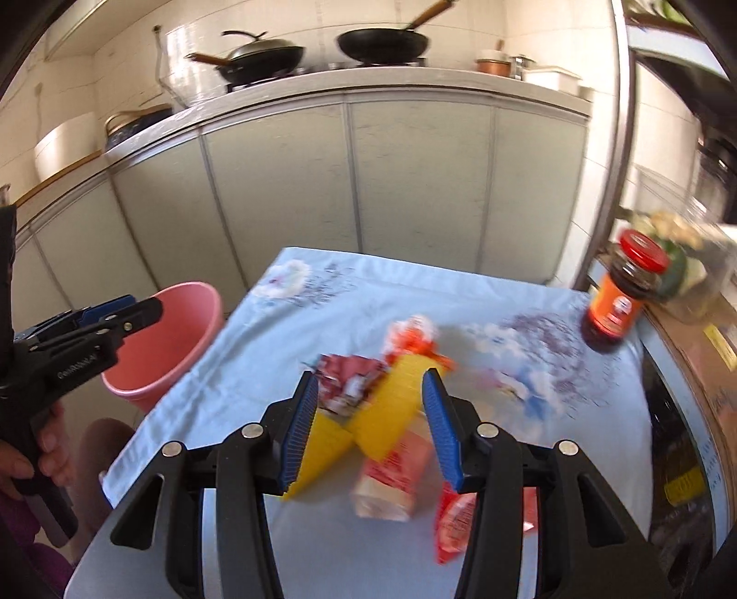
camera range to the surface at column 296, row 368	28cm
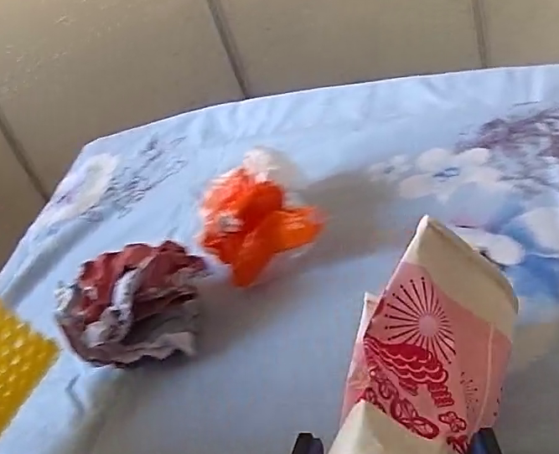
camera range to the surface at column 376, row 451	10cm
